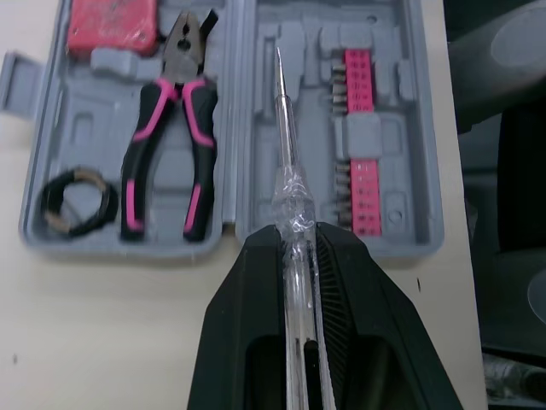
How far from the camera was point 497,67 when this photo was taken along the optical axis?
1.010ft

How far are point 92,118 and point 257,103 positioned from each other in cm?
10.6

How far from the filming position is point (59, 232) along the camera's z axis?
0.628ft

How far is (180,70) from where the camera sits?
212 mm

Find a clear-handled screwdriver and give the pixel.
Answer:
[289,196]

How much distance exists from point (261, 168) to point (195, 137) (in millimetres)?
45

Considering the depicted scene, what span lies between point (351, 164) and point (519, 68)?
0.223m

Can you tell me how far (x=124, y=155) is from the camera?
0.674 ft

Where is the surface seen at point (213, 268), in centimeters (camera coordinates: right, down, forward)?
(-3.4, 3.7, 19.6)

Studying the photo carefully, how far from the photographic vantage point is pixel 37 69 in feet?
0.711

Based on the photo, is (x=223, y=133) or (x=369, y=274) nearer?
(x=369, y=274)

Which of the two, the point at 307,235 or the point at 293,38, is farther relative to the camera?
the point at 293,38

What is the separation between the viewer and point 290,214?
0.098 meters

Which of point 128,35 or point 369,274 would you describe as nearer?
point 369,274

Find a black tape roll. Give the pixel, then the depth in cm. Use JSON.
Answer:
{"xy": [79, 202], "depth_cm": 19.9}

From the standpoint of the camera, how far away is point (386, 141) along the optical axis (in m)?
0.204

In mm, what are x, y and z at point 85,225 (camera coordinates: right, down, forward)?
(-106, 12, 190)

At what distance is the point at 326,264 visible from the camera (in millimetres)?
78

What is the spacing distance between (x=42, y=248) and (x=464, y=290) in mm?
240
